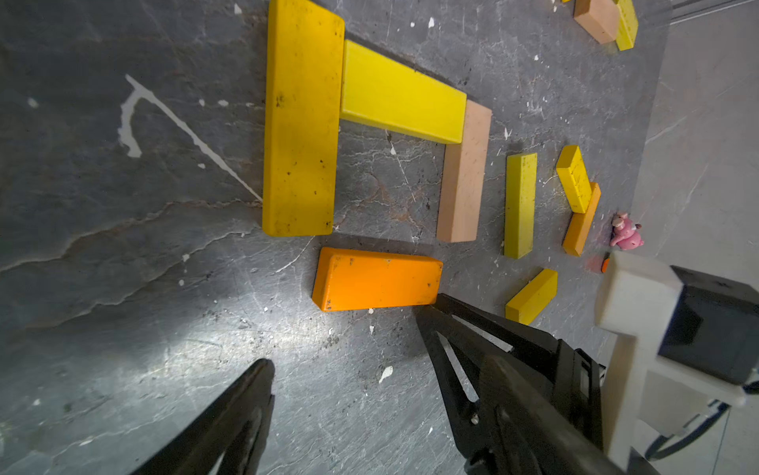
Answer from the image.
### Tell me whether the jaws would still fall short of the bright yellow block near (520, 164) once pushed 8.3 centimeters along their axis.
yes

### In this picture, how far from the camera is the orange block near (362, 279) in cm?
14.2 centimeters

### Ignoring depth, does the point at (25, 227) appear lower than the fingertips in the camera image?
no

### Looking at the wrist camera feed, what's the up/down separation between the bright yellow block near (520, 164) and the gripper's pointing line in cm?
up 3.1 centimeters

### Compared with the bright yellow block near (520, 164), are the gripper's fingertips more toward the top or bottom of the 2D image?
bottom

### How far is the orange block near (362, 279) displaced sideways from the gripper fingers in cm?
left 0.8 centimeters

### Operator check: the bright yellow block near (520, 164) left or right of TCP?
right

